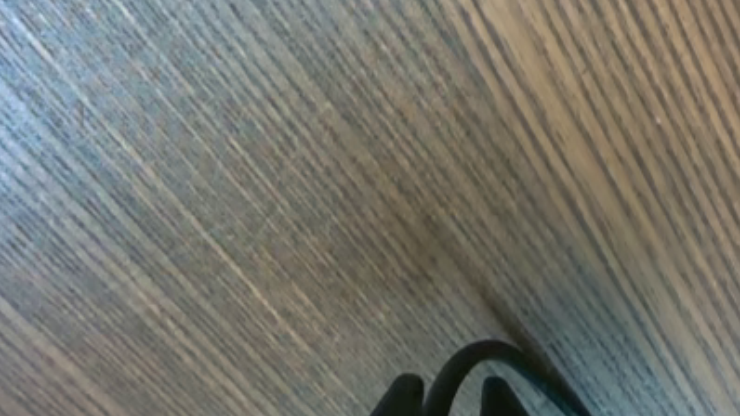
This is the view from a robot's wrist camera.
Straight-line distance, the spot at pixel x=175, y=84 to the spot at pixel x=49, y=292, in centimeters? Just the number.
4.4

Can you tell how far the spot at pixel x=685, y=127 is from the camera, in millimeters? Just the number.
104

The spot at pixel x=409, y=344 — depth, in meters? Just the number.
0.116

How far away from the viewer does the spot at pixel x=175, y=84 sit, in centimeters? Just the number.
10.6

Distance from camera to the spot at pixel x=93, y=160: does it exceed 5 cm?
yes

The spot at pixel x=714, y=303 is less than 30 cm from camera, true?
yes

